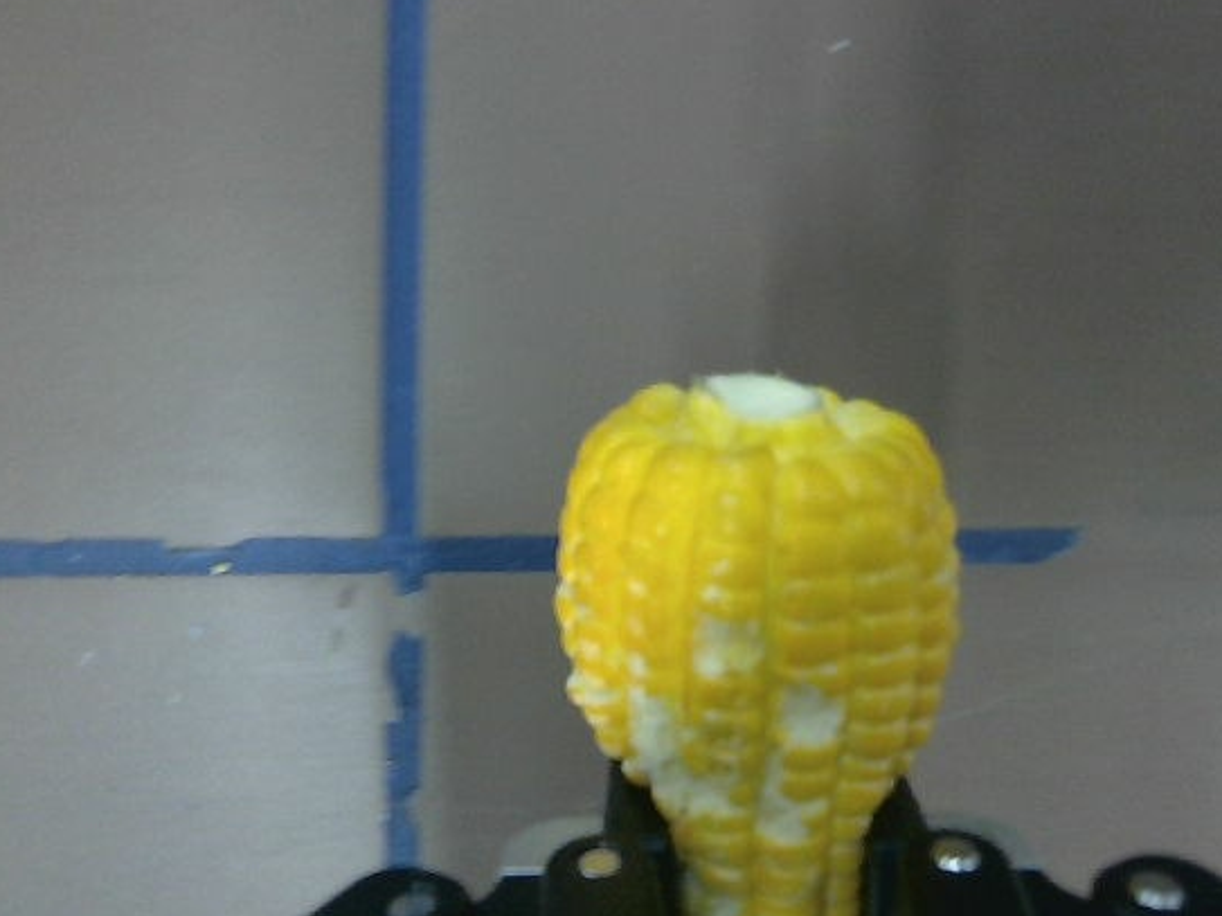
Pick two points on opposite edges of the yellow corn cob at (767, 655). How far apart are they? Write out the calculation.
Real size ≈ 4.7 cm
Endpoints: (568, 650), (946, 661)
Size in the image = sqrt((946 - 568)^2 + (661 - 650)^2) = 378 px
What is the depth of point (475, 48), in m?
0.269
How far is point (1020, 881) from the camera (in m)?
0.121
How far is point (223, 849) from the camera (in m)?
0.290
